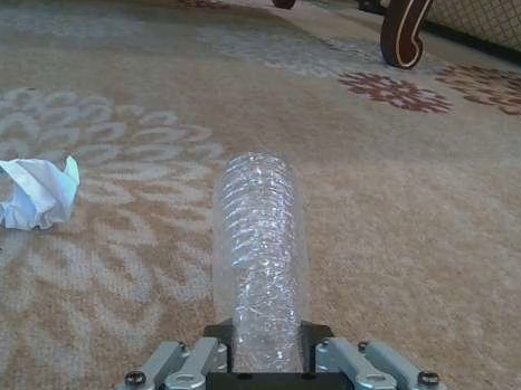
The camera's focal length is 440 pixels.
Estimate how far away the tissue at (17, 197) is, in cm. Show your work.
Physical span ≈ 4.8 cm
Edges: (17, 228), (19, 159)
Apparent span = √((19 − 17)² + (228 − 159)²) = 69 px
Depth = focal length × physical span / apparent span = 440 × 4.8 / 69 = 30.6 cm
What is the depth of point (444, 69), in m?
1.045
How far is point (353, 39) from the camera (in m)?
1.193
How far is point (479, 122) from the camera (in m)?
0.726
